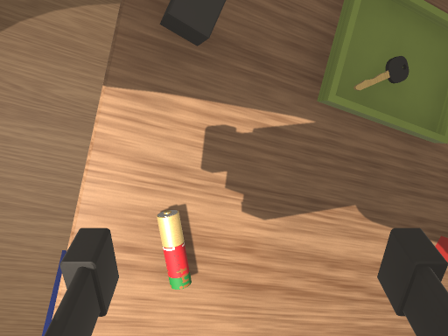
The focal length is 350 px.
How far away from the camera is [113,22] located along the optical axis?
1036 mm

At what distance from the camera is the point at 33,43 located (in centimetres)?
97.3

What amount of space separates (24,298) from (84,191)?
3.458 feet

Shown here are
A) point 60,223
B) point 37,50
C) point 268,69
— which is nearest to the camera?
point 268,69

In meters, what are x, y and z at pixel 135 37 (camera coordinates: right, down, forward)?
(-0.053, -0.078, 0.210)

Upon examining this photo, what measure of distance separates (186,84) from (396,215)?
211 millimetres

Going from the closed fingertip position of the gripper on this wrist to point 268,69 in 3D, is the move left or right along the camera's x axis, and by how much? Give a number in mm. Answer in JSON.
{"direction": "right", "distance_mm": 22}

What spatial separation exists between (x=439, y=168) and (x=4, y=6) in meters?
1.089

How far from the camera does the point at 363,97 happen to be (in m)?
0.270

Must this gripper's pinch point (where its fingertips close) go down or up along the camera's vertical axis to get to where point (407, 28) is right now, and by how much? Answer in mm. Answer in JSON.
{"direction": "up", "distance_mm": 140}

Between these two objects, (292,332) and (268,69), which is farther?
(292,332)

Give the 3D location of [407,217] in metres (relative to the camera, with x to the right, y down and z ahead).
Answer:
(0.160, 0.043, 0.306)

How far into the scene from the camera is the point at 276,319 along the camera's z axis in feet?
0.894

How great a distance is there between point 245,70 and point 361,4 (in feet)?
0.345

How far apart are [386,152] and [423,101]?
0.054 meters

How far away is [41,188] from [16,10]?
0.495 metres

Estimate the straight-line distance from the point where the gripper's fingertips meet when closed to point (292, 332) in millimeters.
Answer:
191

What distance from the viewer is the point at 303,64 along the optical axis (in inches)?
9.90

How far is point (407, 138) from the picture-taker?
0.294 metres

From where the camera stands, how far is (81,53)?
101.8cm

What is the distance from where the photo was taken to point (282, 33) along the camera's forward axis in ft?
0.796

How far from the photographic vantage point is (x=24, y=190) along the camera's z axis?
1.014m

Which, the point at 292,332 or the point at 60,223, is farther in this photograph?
the point at 60,223

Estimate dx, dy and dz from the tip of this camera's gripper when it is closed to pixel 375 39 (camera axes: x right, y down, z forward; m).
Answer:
(0.106, -0.128, 0.143)

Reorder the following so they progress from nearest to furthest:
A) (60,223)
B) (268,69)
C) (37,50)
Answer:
(268,69)
(37,50)
(60,223)

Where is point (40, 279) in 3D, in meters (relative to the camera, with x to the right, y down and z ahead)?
(-0.554, 0.337, 1.060)
